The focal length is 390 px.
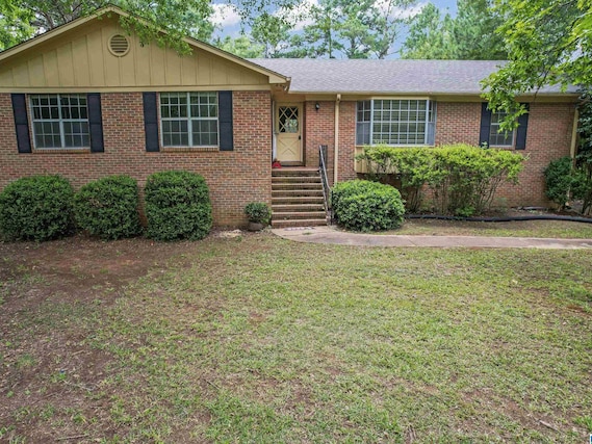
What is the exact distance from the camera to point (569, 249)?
294 inches

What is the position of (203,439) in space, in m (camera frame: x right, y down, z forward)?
(-0.60, 1.42, 2.55)

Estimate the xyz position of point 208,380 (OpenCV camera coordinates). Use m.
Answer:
(-0.71, 1.29, 3.18)

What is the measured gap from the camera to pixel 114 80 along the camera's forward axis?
28.6ft

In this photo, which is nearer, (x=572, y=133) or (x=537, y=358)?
(x=537, y=358)

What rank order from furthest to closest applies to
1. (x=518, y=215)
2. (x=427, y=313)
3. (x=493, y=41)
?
(x=493, y=41), (x=518, y=215), (x=427, y=313)

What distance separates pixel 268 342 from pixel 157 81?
7.15 m

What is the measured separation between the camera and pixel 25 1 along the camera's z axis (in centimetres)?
906

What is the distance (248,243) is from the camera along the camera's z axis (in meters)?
7.87

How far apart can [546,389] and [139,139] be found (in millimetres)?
8752

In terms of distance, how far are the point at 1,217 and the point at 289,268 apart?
631cm

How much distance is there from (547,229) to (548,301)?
17.2 feet

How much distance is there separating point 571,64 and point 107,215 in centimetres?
826

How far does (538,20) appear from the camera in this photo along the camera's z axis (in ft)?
18.5

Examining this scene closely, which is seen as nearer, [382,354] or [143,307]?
[382,354]

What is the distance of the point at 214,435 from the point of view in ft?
8.45

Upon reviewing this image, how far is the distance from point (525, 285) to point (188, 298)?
454 centimetres

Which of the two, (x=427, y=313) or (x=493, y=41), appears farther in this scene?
(x=493, y=41)

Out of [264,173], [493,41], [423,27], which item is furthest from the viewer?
[423,27]

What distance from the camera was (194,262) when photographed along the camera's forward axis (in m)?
6.60

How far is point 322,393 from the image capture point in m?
3.02

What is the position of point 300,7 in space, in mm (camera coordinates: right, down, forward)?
(85, -4722, 8680)

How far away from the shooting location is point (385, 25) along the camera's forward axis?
2959 cm
